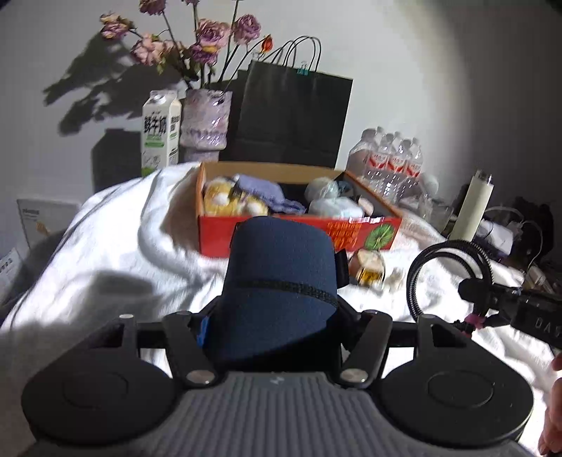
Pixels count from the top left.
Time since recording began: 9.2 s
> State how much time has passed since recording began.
9.2 s
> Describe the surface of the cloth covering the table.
It is plain white with soft folds and wrinkles.
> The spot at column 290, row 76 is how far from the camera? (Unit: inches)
20.9 inches
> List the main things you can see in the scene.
Flowers in a vase, a carton, a black bag, clear bottles, a box of items, a white tablecloth and a dark gripper
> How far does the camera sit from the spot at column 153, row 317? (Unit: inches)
9.1 inches
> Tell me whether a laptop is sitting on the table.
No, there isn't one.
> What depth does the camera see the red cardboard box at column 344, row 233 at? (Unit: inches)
15.1 inches
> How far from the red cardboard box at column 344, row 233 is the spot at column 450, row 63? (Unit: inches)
28.4 inches
